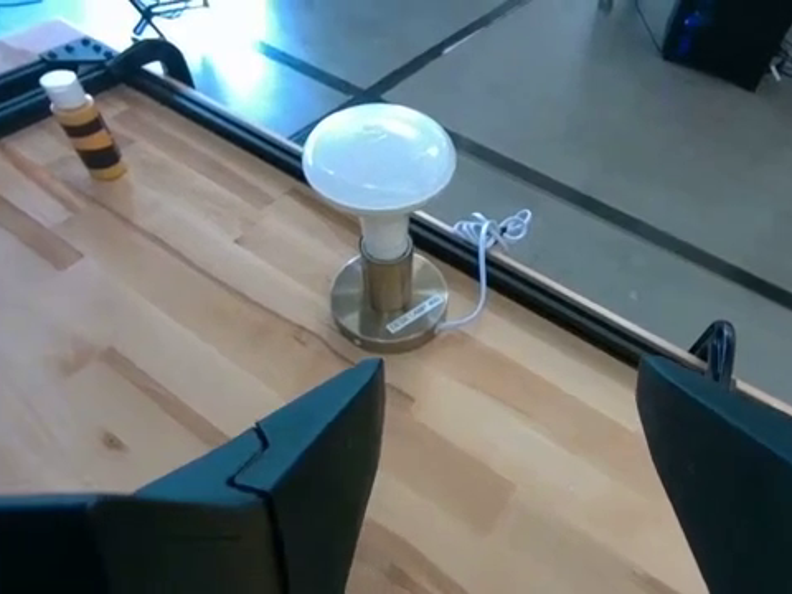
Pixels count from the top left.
Compute the distance along the gripper's forward axis from the finger tips to the white globe lamp at pixel 380,162.
=> 0.232 meters
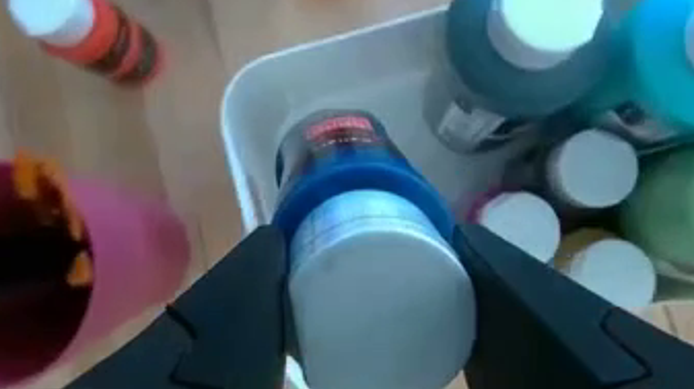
Compute the distance along the gripper's forward axis from the finger tips to the white tray at pixel 283,89.
=> 0.199 meters
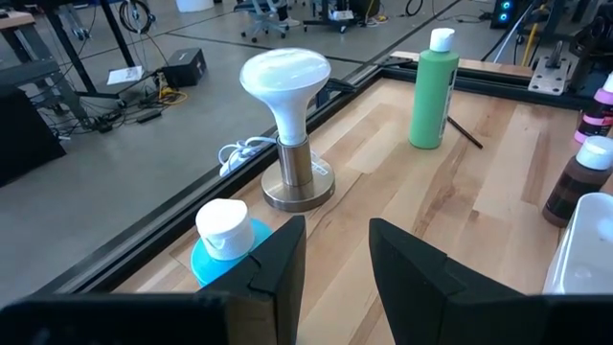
Compute the distance along the gripper's forward axis from the finger tips to the white globe at pixel 285,86.
=> 0.208 meters
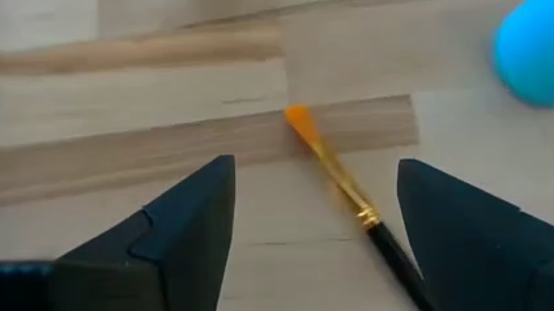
Compute the distance along the gripper's forward axis from the finger tips to the brush at pixel 348,194.
=> 0.054 meters
